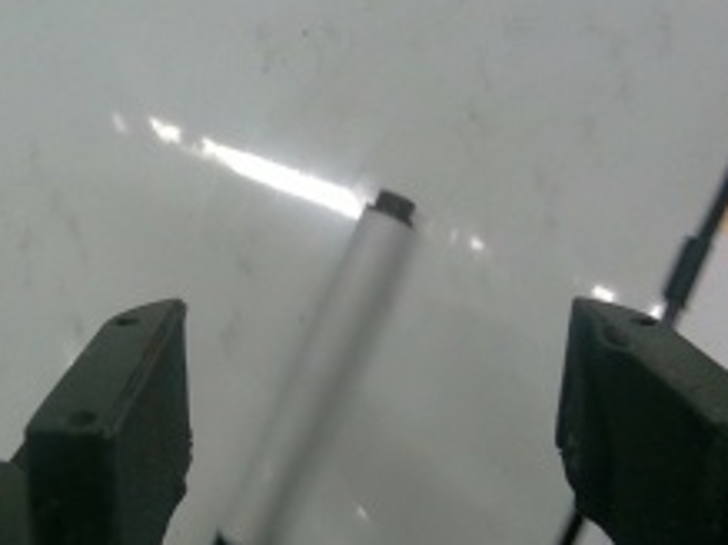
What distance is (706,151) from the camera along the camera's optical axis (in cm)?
14.3

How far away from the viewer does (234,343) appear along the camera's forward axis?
15.3cm

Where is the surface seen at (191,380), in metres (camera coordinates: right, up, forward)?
(-0.037, -0.023, 0.153)

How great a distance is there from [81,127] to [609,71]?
115mm

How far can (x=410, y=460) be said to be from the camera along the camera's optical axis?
14.4 cm

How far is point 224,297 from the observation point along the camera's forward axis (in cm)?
15.4

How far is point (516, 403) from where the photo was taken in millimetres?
142

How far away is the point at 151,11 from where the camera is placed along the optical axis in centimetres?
16.5

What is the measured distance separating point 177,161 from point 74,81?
33 millimetres

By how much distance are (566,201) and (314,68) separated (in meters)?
0.06

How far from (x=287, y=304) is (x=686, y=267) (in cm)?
7.8

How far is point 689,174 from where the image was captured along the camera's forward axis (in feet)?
0.47

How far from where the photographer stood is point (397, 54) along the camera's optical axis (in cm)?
15.4

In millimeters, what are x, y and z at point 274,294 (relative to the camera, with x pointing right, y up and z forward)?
(-19, -5, 153)

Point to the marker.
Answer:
(324, 380)
